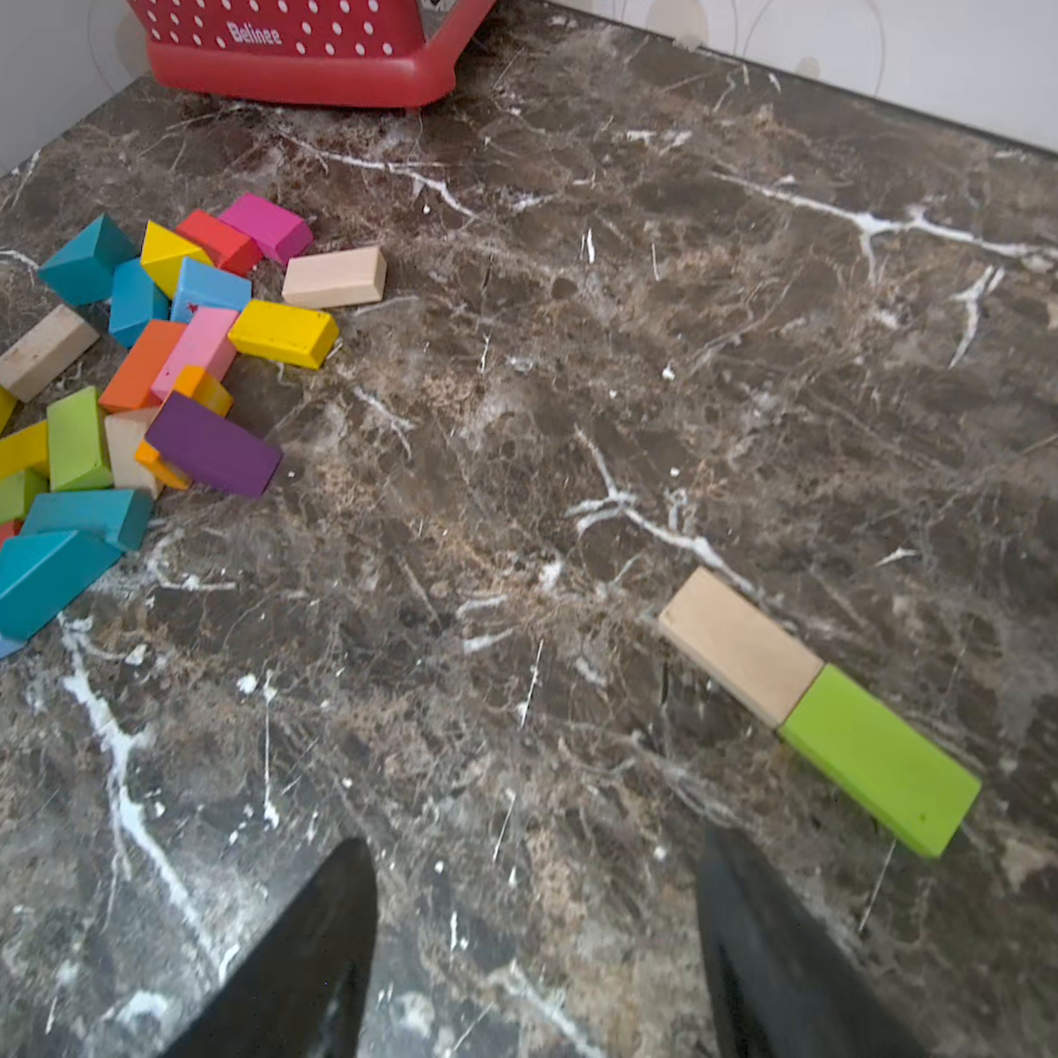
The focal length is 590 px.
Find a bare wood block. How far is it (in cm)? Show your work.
Location: (737, 644)
Edge pixels: (713, 677), (764, 614)
Size in pixels = √((764 − 713)² + (677 − 614)²) = 81 px
Actual size ≈ 3.2 cm
Depth = focal length × actual size / size in pixels = 590 × 3.2 / 81 = 23.3 cm
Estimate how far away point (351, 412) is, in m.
0.336
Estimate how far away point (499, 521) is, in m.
0.293
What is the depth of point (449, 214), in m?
0.394
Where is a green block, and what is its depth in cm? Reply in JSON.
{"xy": [877, 759], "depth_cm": 21.3}
